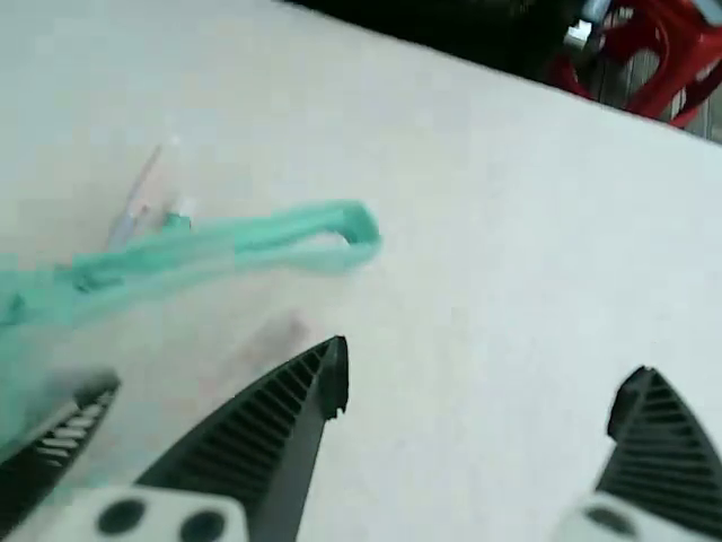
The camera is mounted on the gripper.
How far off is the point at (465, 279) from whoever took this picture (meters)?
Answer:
0.382 m
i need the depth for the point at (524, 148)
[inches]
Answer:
16.9 in
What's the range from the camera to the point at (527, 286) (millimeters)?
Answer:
387 mm
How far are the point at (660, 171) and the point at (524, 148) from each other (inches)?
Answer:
4.9 in
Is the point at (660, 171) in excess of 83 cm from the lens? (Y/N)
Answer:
N
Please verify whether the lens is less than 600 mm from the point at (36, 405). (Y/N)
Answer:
Y
